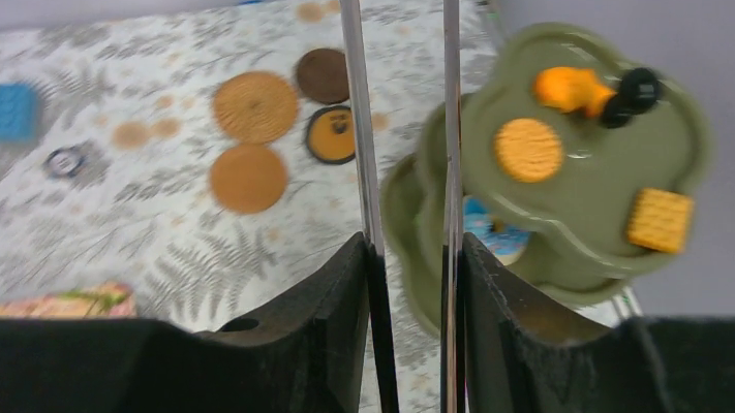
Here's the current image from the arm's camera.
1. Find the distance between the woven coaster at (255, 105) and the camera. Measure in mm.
Approximately 572 mm.
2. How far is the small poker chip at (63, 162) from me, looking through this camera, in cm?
About 51.1 cm from the camera.
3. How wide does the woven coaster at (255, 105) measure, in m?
0.105 m, roughly.
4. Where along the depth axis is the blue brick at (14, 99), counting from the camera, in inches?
About 19.3 in.
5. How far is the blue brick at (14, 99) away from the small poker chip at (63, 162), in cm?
It's about 8.1 cm.
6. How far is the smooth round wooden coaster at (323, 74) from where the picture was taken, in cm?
Maybe 60.4 cm.
